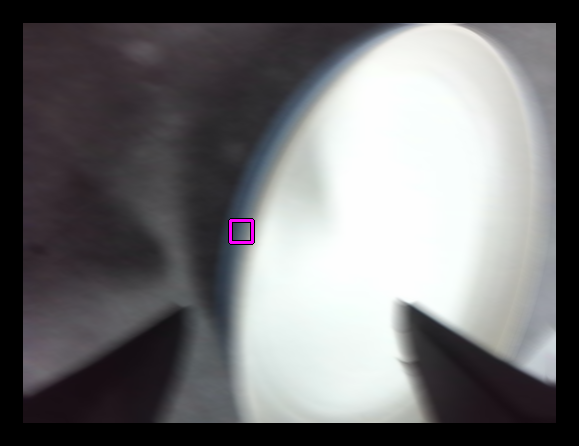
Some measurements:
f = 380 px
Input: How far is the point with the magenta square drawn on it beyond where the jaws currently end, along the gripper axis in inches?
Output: For the fingertips to be even with the point with the magenta square drawn on it, the arm must advance 0.8 in.
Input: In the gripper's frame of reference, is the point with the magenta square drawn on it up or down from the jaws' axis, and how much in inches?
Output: In the gripper's frame, the point with the magenta square drawn on it sits relative to its pointing line, up or down, at 0.8 in up.
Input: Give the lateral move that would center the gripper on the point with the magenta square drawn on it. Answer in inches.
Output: Centering the tool tip on the point with the magenta square drawn on it calls for a sideways translation of 0.8 in to the left.
